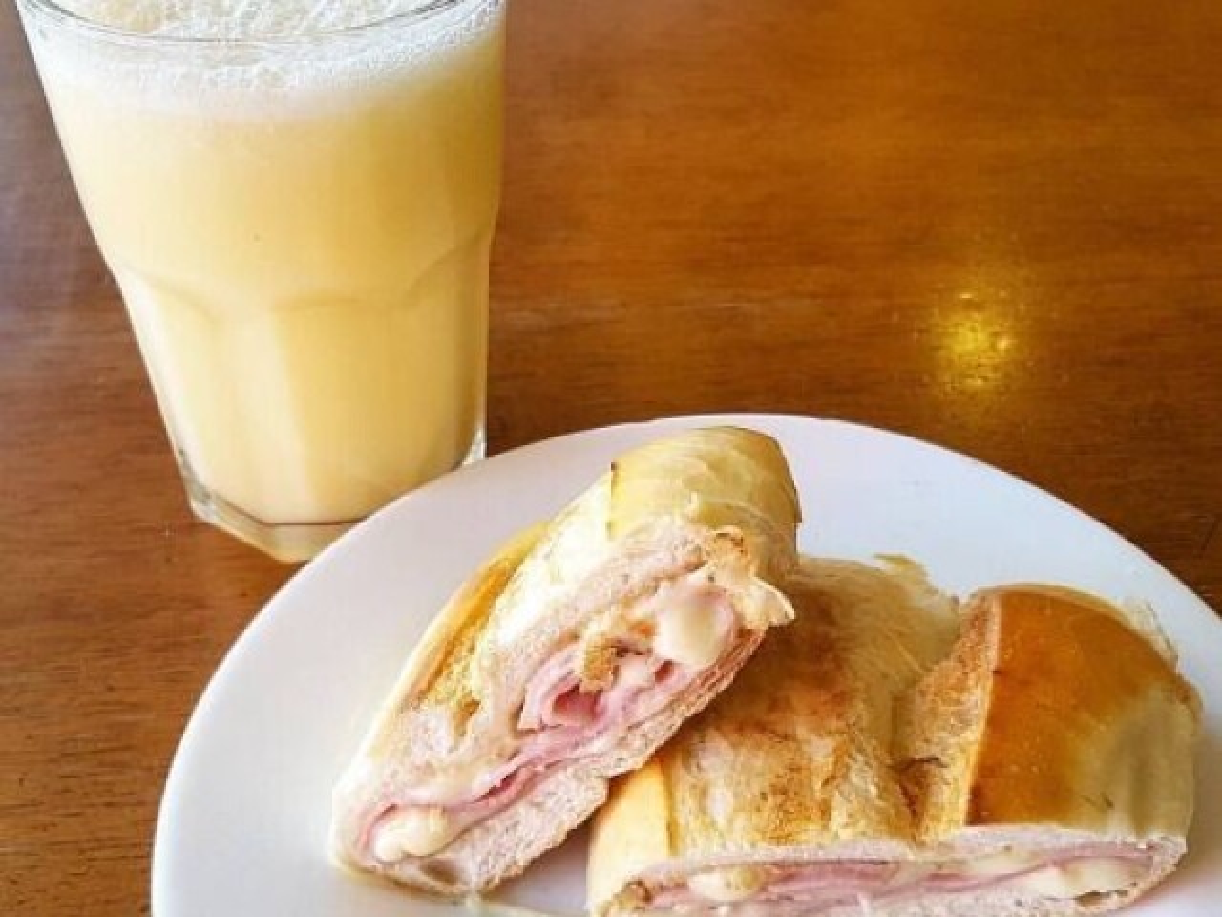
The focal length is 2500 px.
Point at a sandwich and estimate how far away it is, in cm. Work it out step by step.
Position in the image: (569, 661)
Edge pixels: (356, 868), (779, 451)
Apparent size = sqrt((779 - 356)**2 + (868 - 451)**2) = 594 px
Real size ~ 10.0 cm
Depth = focal length * real size / apparent size = 2500 * 10.0 / 594 = 42.1 cm
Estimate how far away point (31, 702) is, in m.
0.465
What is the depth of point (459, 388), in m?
0.522
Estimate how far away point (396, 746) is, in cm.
42.5
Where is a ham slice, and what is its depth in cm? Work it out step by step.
Position in the image: (575, 713)
Edge pixels: (377, 858), (728, 602)
Apparent size = sqrt((728 - 377)**2 + (858 - 602)**2) = 434 px
Real size ~ 7.3 cm
Depth = focal length * real size / apparent size = 2500 * 7.3 / 434 = 42.1 cm
